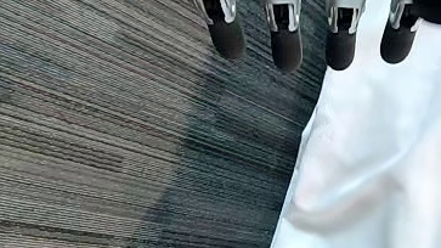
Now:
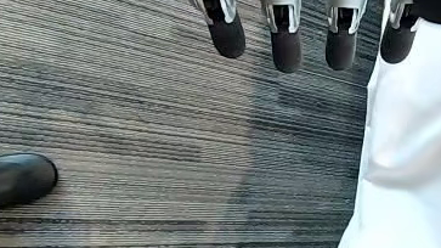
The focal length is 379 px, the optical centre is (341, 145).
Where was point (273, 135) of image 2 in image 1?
[204, 157]
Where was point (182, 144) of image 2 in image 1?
[104, 151]
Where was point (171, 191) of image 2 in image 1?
[81, 198]
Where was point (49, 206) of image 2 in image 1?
out of view
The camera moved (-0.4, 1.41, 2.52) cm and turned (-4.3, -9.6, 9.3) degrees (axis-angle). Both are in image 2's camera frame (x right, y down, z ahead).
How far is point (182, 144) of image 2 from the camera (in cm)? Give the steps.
Match in image 1: (104, 151)
Lens distortion: small
With the camera's turn undone = (104, 151) rotated by (4.3, 9.6, -9.3) degrees = (186, 153)
Shift in y = 153 - 144 = 9 px, too small to triangulate
Depth ≈ 59.1 cm
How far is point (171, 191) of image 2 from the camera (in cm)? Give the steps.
Match in image 1: (81, 198)
Lens distortion: small
With the camera's turn undone = (81, 198) rotated by (4.3, 9.6, -9.3) degrees = (176, 198)
Shift in y = 198 - 191 = 7 px, too small to triangulate
Depth ≈ 58.7 cm
